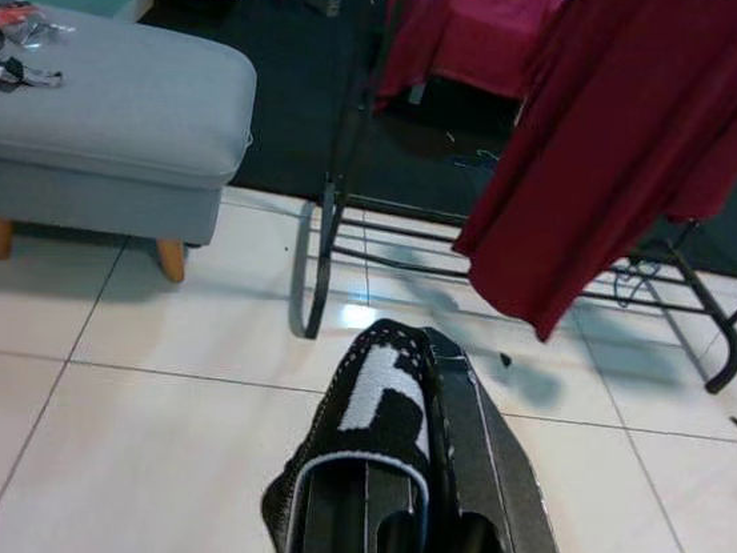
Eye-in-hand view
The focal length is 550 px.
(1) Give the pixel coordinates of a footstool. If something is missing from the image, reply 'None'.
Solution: (101, 104)
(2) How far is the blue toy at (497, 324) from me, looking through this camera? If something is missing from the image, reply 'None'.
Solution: None
